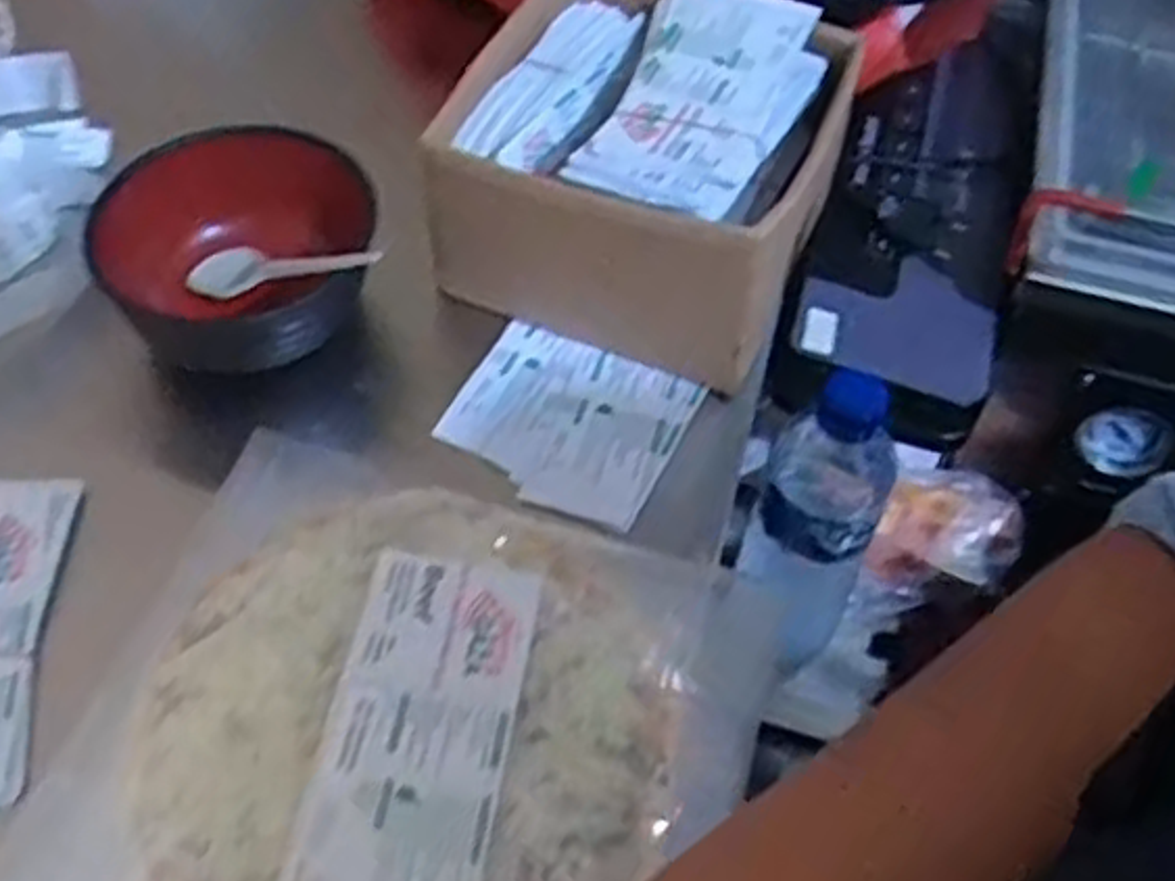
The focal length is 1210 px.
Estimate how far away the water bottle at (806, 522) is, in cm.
66.5
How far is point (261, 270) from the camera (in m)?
0.609
